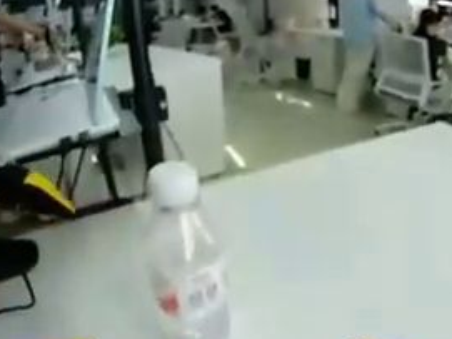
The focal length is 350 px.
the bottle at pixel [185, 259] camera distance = 23.2cm
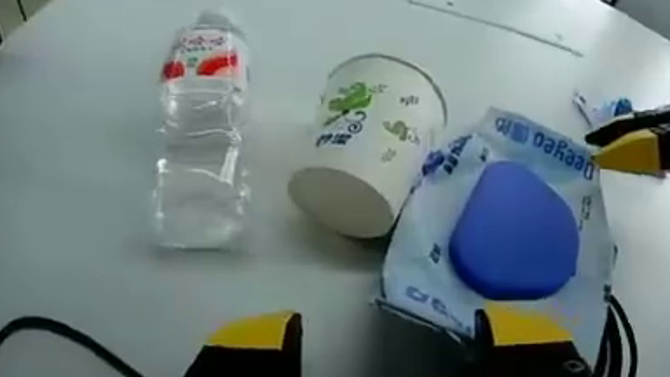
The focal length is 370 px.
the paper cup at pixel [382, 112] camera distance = 17.2cm
